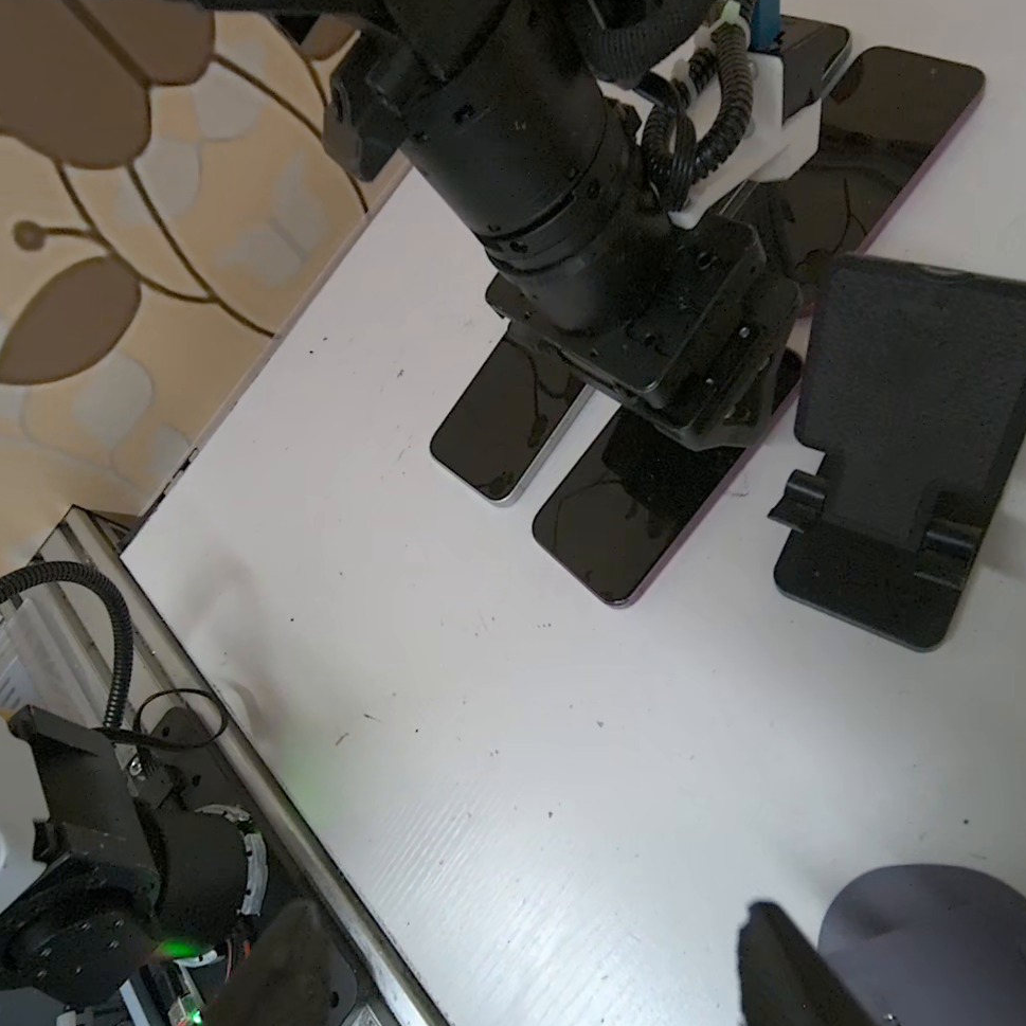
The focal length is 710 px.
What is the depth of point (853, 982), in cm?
20.2
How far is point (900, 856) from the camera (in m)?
0.267
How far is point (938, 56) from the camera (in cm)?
37.8
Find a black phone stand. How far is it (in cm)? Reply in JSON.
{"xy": [934, 344], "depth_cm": 22.3}
